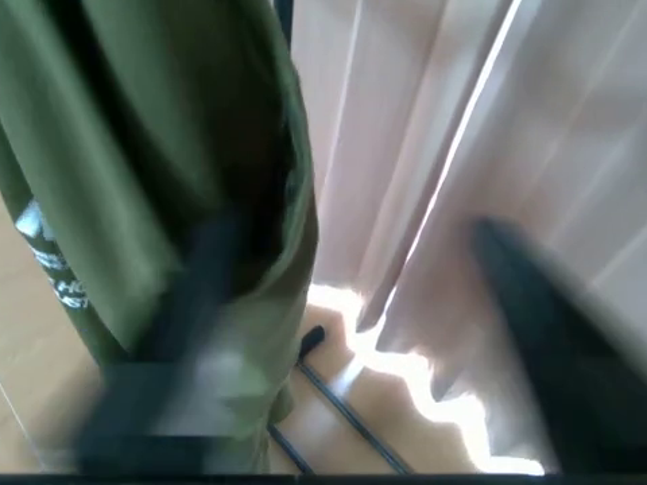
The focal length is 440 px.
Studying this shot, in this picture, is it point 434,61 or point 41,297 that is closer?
point 434,61

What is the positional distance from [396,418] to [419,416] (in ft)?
0.17

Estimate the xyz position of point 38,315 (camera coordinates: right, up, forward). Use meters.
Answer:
(-0.708, -0.183, 1.073)

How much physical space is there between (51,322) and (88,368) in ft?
0.52

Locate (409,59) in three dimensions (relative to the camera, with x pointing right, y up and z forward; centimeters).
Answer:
(10.2, 21.8, 51.9)

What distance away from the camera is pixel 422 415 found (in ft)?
3.28

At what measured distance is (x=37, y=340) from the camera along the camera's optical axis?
1.04 meters

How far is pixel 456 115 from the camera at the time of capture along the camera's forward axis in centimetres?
52.9

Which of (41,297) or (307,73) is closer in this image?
(307,73)

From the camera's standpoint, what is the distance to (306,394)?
1.01m

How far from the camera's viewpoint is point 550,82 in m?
0.44

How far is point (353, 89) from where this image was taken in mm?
598

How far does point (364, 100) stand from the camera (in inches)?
23.51

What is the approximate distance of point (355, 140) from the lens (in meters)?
0.65

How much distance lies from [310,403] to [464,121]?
72.6cm

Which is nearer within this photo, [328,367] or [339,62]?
[339,62]

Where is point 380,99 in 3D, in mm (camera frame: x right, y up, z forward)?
(76, 190, 580)

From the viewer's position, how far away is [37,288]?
1117 millimetres

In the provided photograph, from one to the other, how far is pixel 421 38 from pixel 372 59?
0.07 metres

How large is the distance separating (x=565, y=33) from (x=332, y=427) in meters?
0.86

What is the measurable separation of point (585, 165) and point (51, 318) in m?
1.16
